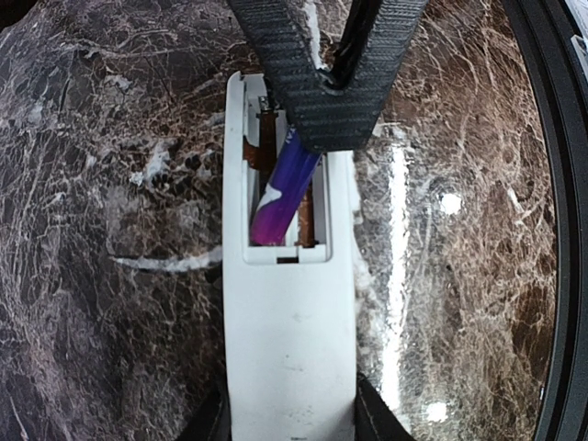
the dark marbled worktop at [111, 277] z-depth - 10.2 cm
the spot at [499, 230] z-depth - 10.4 cm
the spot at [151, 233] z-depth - 10.4 cm
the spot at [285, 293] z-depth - 8.1 cm
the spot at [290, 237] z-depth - 8.8 cm
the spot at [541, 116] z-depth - 11.2 cm
